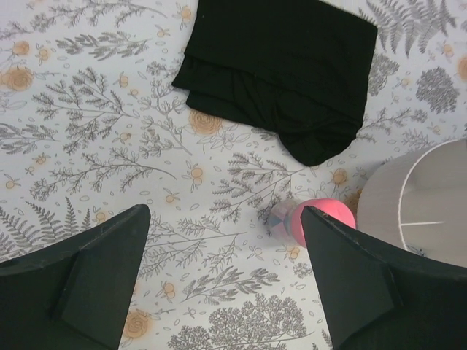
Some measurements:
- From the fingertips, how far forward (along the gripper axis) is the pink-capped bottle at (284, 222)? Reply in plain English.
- Roughly 5.1 cm.
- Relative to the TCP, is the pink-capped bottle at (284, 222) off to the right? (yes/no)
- Yes
